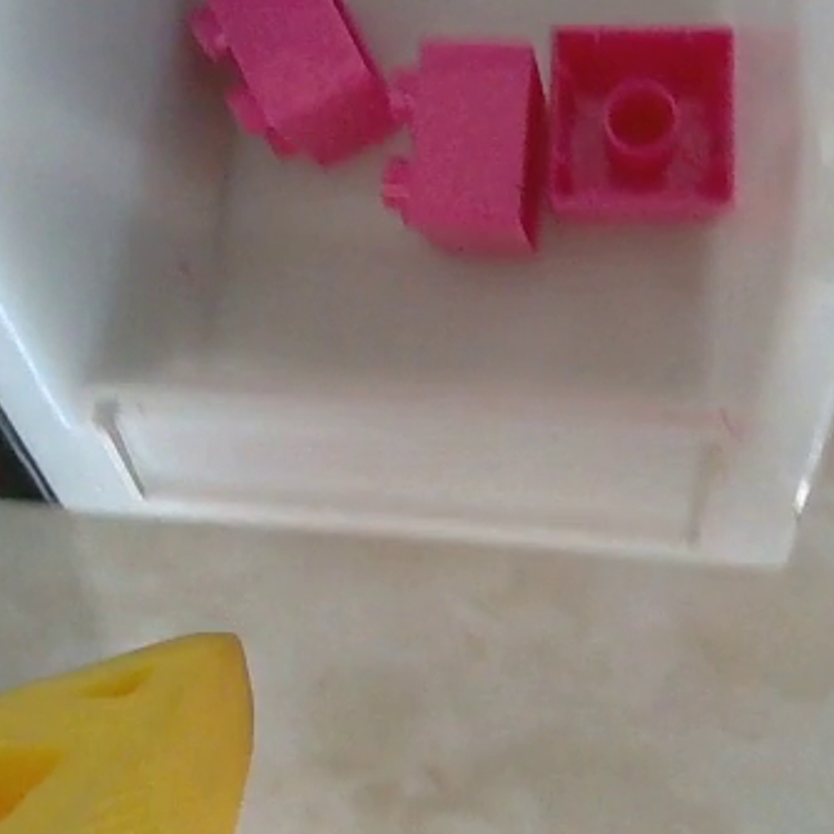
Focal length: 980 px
[request] In this photo, with respect to the white bin near (202,322), does the magenta brick near (469,185) appear left or right?
[reply] right
[request] Gripper stays still; the pink lego near (312,93) moves. Left or right in the image to align?
[reply] right
[request] Considering only the vertical axis of the image, is the white bin near (202,322) down or up from the magenta brick near (469,185)?
[reply] down
[request] Considering only the vertical axis of the image, is the pink lego near (312,93) down or up from the white bin near (202,322)?
[reply] up
